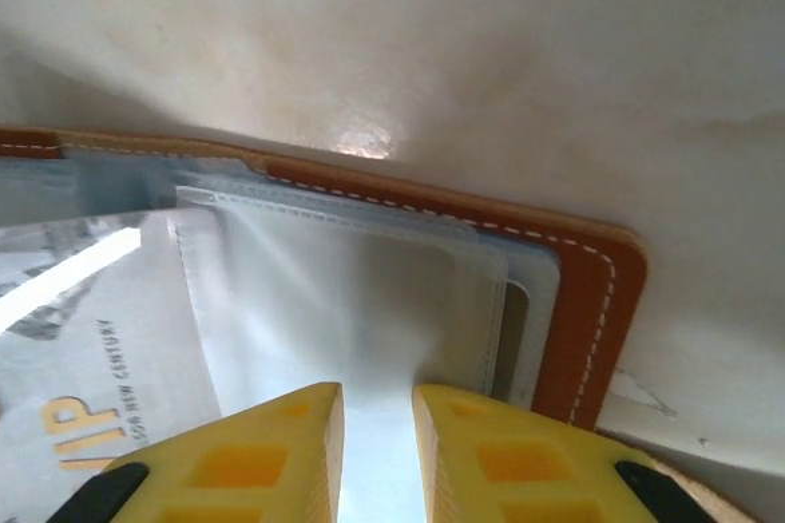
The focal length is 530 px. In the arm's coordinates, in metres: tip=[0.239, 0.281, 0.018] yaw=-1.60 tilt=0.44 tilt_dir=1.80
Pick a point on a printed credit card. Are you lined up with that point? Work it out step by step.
Printed credit card: at (66, 349)
Spot straight below the gripper: (385, 402)
Error right in the image: about -0.051 m
Error up in the image: about 0.012 m
Image right, in the arm's axes = (cos(yaw), sin(yaw)) = (cos(-1.60), sin(-1.60)) = (-0.029, -1.000)
Image up, in the arm's axes = (-sin(yaw), cos(yaw)) = (1.000, -0.029)
Move = error right * image right + error up * image up = -0.051 * (-0.029, -1.000) + 0.012 * (1.000, -0.029) = (0.013, 0.051) m
Goal = tip + move = (0.239, 0.281) + (0.013, 0.051) = (0.252, 0.332) m
Length of the move = sqrt(0.013^2 + 0.051^2) = 0.053 m
Lined up (within 0.02 m)? 0.053 >= 0.02, so no
